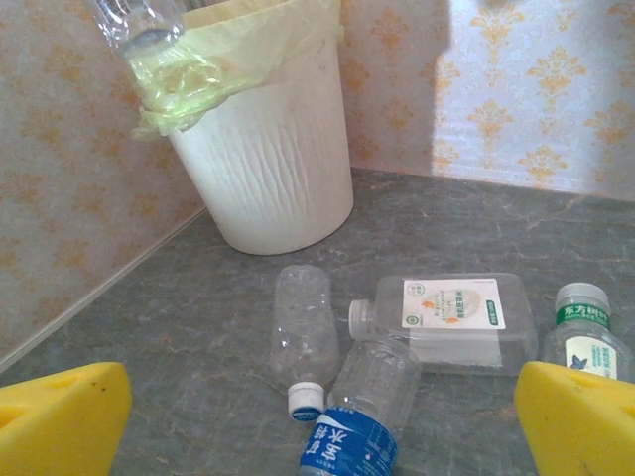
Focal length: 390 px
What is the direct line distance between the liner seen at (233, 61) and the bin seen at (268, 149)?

~10.3 centimetres.

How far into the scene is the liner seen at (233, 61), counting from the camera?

~37.6 centimetres.

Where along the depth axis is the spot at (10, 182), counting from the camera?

~53.2 centimetres.

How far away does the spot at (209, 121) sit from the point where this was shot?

~42.0 centimetres.

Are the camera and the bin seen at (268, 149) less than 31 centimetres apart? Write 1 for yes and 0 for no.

0

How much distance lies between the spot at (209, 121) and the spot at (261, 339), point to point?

~24.8 centimetres.

